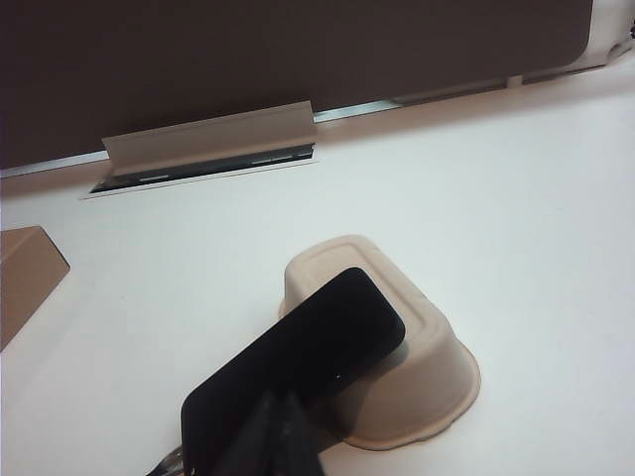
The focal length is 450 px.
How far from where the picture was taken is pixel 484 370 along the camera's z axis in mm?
319

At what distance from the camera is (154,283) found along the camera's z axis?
1.625ft

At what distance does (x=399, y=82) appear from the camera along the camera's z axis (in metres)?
0.729

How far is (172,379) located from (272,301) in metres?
0.109

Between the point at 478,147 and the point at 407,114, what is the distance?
179mm

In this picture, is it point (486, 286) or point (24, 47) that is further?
point (24, 47)

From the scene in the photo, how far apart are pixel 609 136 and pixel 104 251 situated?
0.641 metres

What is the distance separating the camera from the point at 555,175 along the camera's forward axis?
504 millimetres

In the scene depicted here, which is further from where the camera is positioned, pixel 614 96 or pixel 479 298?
pixel 614 96

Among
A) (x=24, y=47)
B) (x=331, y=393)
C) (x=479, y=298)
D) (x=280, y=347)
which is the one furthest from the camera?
(x=24, y=47)

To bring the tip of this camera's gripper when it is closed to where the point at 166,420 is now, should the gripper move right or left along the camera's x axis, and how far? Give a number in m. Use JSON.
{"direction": "left", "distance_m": 0.109}

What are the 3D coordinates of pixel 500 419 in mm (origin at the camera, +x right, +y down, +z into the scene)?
(113, 116, 288)

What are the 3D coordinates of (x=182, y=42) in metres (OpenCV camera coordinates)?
(-0.219, -0.303, 0.705)

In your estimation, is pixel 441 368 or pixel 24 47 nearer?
pixel 441 368

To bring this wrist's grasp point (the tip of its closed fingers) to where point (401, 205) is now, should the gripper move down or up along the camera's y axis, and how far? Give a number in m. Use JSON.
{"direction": "up", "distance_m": 0.073}

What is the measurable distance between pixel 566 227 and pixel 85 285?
1.686 feet

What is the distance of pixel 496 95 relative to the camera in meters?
0.724

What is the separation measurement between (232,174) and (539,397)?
52.6 cm

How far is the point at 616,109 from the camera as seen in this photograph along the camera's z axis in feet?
1.972

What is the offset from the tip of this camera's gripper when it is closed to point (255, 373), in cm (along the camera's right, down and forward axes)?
(-3.7, 5.5, 20.8)

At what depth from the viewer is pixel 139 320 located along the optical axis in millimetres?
447

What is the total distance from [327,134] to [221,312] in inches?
16.09

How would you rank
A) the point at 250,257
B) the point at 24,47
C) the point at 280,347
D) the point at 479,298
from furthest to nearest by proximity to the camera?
the point at 24,47
the point at 250,257
the point at 479,298
the point at 280,347

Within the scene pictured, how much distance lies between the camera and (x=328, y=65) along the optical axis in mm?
716

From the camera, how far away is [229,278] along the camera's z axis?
47.3cm

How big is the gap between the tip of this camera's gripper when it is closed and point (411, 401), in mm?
208

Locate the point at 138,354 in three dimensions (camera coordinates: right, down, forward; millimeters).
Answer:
(-166, 106, 408)
